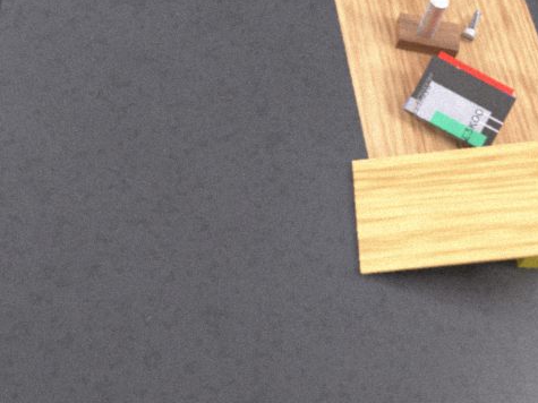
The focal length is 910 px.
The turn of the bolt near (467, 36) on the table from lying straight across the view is 67°.
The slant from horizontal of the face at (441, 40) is 1°.
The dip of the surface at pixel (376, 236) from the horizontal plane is 19°.
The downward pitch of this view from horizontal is 60°.
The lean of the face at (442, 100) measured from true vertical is 57°.
